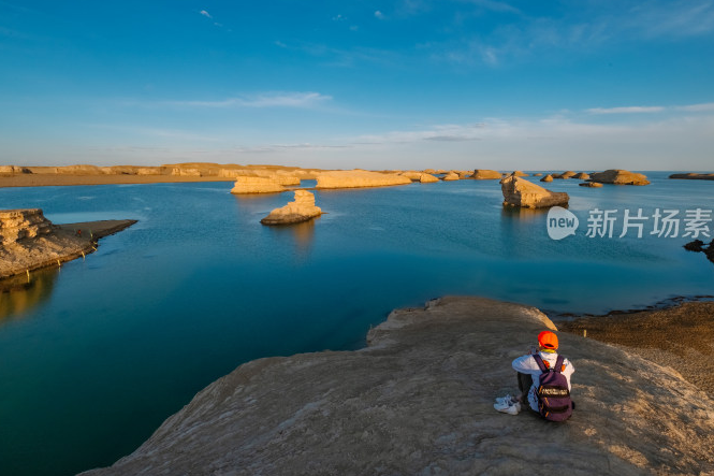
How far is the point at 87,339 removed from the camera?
18.0 m

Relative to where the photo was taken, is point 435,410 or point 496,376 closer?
point 435,410

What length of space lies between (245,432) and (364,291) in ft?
54.9

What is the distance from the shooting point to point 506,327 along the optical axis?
1474 cm

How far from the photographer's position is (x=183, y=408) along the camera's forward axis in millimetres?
11577

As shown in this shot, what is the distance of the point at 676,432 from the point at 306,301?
1881 centimetres

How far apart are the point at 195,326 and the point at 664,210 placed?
77.8m

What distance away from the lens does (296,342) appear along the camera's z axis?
17518mm

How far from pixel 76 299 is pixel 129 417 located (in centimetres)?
1508

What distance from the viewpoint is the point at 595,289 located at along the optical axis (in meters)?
24.1

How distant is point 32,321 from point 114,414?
40.2 feet

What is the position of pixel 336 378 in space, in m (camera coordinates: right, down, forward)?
(-0.58, 3.93, 9.92)

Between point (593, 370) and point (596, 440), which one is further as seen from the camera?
point (593, 370)

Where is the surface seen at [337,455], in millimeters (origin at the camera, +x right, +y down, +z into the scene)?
(-338, 3731, 6167)

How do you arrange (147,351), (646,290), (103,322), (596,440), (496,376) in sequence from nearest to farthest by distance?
(596,440), (496,376), (147,351), (103,322), (646,290)

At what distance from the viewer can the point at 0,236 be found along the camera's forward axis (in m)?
27.0

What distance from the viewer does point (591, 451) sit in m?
5.54

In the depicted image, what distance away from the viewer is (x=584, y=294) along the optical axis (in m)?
23.1

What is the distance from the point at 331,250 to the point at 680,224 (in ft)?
161

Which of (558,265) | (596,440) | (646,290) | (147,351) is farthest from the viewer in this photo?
(558,265)

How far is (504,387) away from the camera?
791cm

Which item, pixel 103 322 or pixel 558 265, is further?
pixel 558 265

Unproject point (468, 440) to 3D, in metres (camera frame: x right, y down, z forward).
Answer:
(1.88, 3.41, 6.06)
